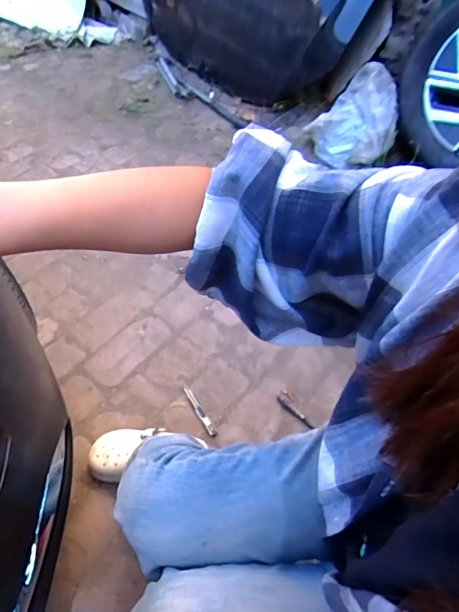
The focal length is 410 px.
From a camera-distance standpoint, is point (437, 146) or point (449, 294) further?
point (437, 146)

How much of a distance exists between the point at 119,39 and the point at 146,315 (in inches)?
70.77

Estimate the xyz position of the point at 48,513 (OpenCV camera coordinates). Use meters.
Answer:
(-0.265, 0.304, 0.597)

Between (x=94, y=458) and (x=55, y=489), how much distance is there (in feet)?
0.726

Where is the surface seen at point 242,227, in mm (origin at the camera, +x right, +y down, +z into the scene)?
(11, -63, 330)

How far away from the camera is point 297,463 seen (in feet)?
1.623

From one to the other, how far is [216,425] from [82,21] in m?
2.164

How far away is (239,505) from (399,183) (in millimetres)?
362

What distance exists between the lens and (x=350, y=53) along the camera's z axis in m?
1.617

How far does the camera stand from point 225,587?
0.398m

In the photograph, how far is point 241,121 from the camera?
1.699m

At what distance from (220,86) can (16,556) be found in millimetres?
1905

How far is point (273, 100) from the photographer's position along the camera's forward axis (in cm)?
171.1

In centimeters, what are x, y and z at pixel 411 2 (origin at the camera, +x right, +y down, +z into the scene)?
(66.0, -110.3, 148.4)

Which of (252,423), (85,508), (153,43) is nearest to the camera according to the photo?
(85,508)

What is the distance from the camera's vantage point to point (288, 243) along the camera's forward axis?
0.328m

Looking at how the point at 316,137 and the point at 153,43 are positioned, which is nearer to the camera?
the point at 316,137

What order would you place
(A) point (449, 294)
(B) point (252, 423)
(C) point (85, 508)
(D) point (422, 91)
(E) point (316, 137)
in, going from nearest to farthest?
(A) point (449, 294) → (C) point (85, 508) → (B) point (252, 423) → (D) point (422, 91) → (E) point (316, 137)

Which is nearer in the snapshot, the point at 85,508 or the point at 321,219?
the point at 321,219

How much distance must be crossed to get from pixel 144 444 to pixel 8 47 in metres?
2.180

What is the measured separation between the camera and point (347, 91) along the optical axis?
1548 mm

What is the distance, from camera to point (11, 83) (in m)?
1.826

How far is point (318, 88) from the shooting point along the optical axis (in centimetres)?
171.4
